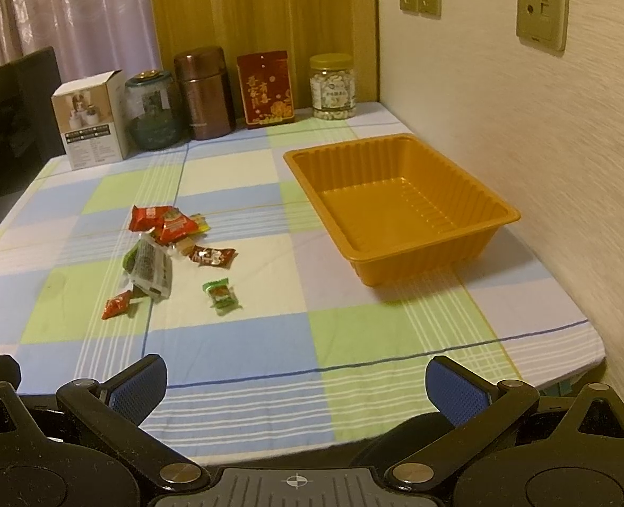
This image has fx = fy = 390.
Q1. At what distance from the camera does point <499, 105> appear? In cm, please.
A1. Around 47.1 cm.

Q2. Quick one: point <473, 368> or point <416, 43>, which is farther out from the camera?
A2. Point <416, 43>.

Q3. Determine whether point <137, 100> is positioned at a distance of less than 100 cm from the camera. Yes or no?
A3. Yes.

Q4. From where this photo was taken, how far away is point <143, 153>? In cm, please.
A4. Around 79.3 cm.

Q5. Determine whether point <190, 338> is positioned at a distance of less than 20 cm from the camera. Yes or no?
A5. No.

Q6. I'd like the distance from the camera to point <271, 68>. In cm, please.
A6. Around 76.0 cm.

